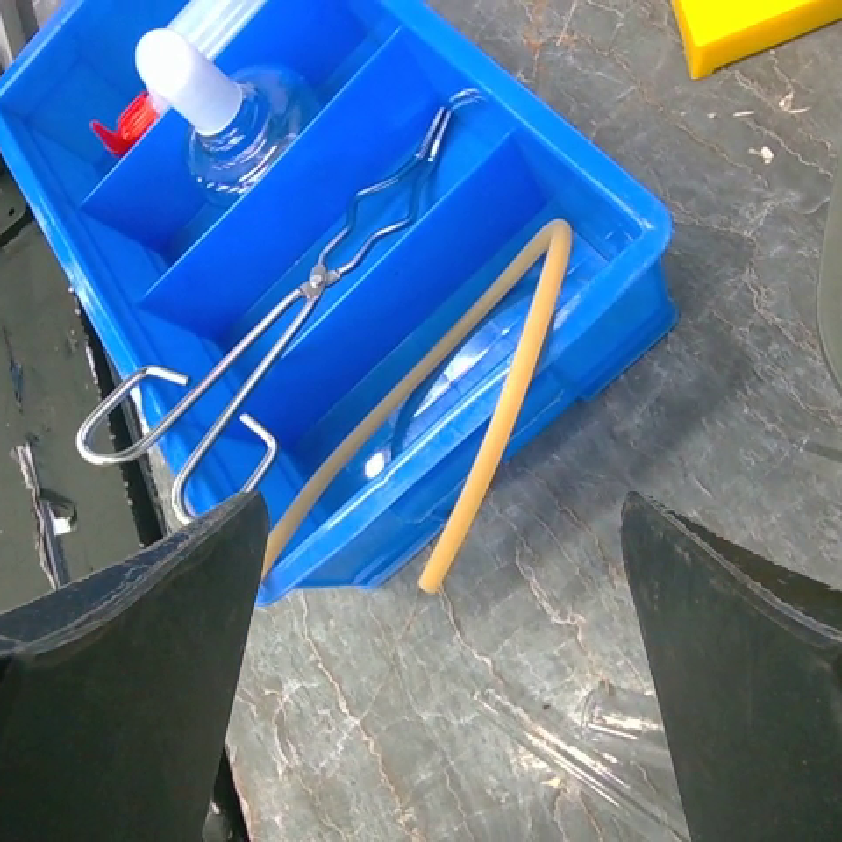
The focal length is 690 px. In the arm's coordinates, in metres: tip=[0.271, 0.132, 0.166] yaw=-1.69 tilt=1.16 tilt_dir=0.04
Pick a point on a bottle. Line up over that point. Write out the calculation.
Bottle: at (246, 118)
Where the gripper would land: (575, 560)
Gap right in the picture ≈ -0.130 m
Gap up in the picture ≈ 0.206 m
Picture right, in the arm's axes = (cos(yaw), sin(yaw)) = (cos(-1.69), sin(-1.69)) = (-0.119, -0.993)
Picture up, in the arm's axes = (-sin(yaw), cos(yaw)) = (0.993, -0.119)
Move = gap right · picture right + gap up · picture up = -0.130 · (-0.119, -0.993) + 0.206 · (0.993, -0.119) = (0.220, 0.105) m
Target = tip + move = (0.271, 0.132) + (0.220, 0.105) = (0.491, 0.237) m
Length of the move = √(0.220² + 0.105²) = 0.244 m
Lined up before moving (within 0.02 m)? 0.244 ≥ 0.02, so no
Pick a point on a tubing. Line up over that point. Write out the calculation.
Tubing: at (553, 237)
Where the gripper would land: (575, 560)
Gap right in the picture ≈ 0.013 m (as if seen from straight overhead; perspective puts the point's pixel left of the landing spot)
Gap up in the picture ≈ 0.106 m
Picture right, in the arm's axes = (cos(yaw), sin(yaw)) = (cos(-1.69), sin(-1.69)) = (-0.119, -0.993)
Picture up, in the arm's axes = (-sin(yaw), cos(yaw)) = (0.993, -0.119)
Move = gap right · picture right + gap up · picture up = 0.013 · (-0.119, -0.993) + 0.106 · (0.993, -0.119) = (0.104, -0.026) m
Target = tip + move = (0.271, 0.132) + (0.104, -0.026) = (0.375, 0.106) m
Length of the move = √(0.104² + (-0.026)²) = 0.107 m
Lined up before moving (within 0.02 m)? 0.107 ≥ 0.02, so no
